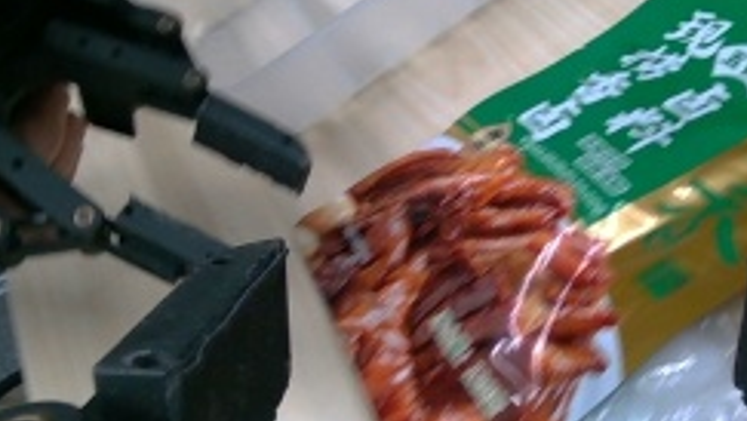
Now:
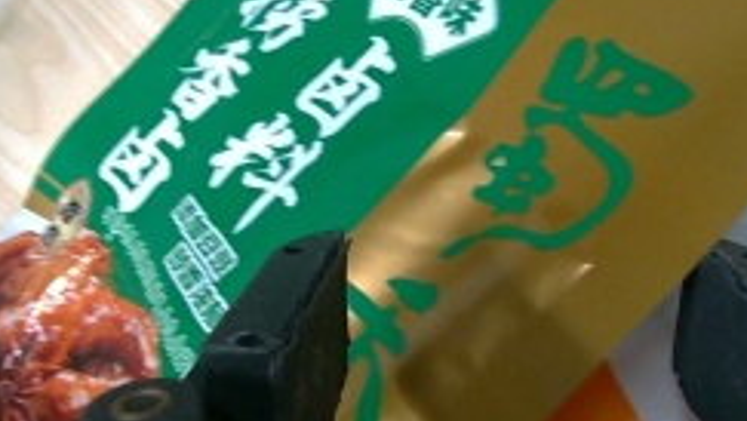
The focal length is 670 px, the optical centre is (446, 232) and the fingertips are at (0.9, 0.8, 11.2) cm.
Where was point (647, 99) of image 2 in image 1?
out of view
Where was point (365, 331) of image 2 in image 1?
[714, 203]
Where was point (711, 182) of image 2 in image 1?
out of view
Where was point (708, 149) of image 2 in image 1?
out of view
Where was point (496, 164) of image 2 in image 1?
out of view
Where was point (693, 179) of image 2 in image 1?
out of view
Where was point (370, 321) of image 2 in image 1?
[717, 200]
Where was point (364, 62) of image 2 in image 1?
[710, 92]
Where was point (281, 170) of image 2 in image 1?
[655, 131]
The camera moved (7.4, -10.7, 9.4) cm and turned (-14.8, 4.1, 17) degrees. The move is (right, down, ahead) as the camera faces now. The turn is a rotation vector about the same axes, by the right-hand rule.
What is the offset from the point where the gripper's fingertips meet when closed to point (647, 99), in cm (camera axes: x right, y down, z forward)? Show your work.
Match in image 1: out of view, so can't triangulate
Depth: about 11.1 cm
Right of the camera = (x - centre x) * depth / focal length = (647 - 446) * 11.1 / 670 = 3.3 cm
Down from the camera = (y - centre y) * depth / focal length = (99 - 232) * 11.1 / 670 = -2.2 cm
Offset = (right, down, depth) - fingertips = (3.3, -2.2, 11.1) - (0.9, 0.8, 11.2) = (2.4, -3.0, -0.1) cm
Between the fingers? no
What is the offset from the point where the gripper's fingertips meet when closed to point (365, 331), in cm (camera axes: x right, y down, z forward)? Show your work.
Match in image 1: (714, 203)
Lens distortion: small
With the camera's turn undone = (714, 203) rotated by (14.8, -4.1, -17) degrees = (628, -46)
Disparity in y = -46 - 331 = -377 px
Pixels from centre = -46 - 232 = -278 px
Depth = (focal length * move down - pixels from centre * move ahead) / disparity = (670 * (-10.7) - (-278) * 9.4) / (-377) = (-7169 - (-2613.2)) / (-377) = -4555.8 / (-377) = 12.1 cm
Right of the camera = (x - centre x) * depth / focal length = (365 - 446) * 12.1 / 670 = -1.5 cm
Down from the camera = (y - centre y) * depth / focal length = (331 - 232) * 12.1 / 670 = 1.8 cm
Offset = (right, down, depth) - fingertips = (-1.5, 1.8, 12.1) - (0.9, 0.8, 11.2) = (-2.4, 1.0, 0.9) cm
Between the fingers? maybe
